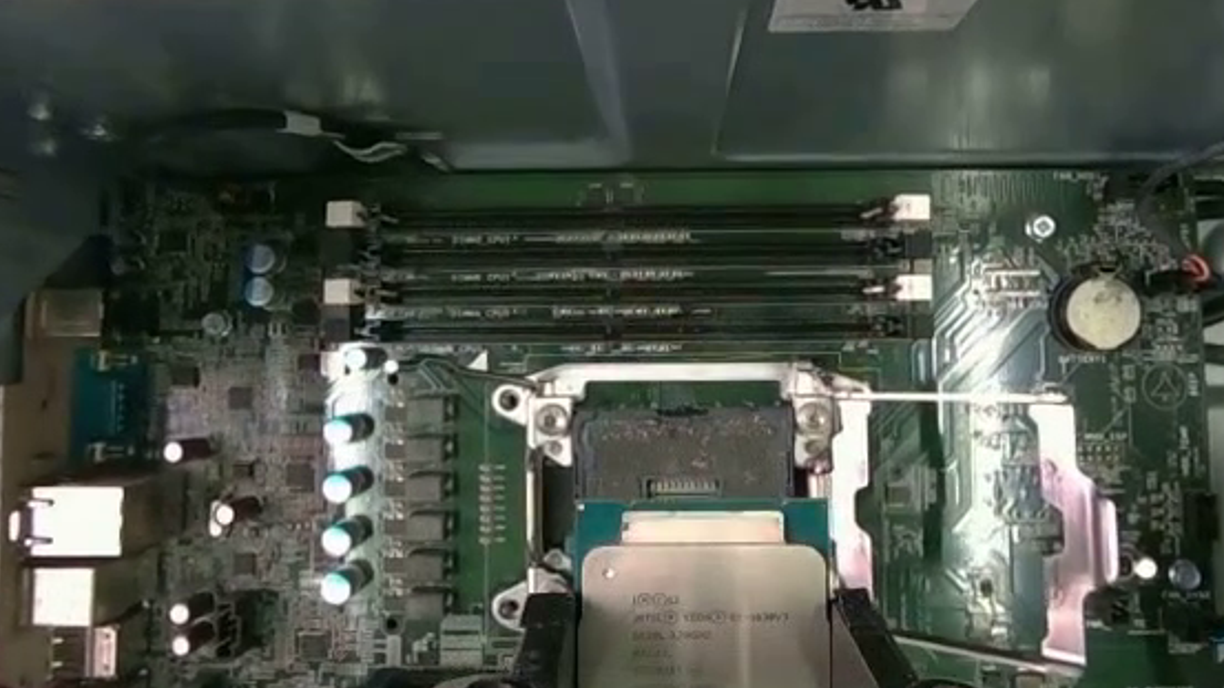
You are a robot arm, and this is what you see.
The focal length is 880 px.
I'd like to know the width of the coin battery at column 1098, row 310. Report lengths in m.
0.023 metres

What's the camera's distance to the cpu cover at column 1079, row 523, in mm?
189 millimetres

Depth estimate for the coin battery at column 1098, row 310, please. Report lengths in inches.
9.2 inches

